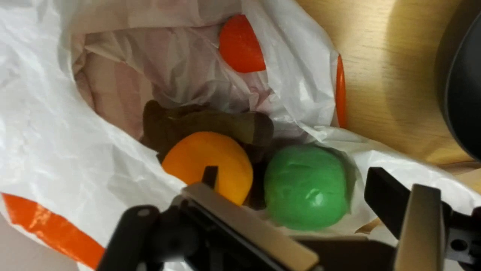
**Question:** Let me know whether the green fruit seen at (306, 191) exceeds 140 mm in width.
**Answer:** no

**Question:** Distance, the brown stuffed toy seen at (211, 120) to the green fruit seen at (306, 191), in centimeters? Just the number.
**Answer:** 10.1

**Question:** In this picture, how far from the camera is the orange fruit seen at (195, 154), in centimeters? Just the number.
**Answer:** 20.6

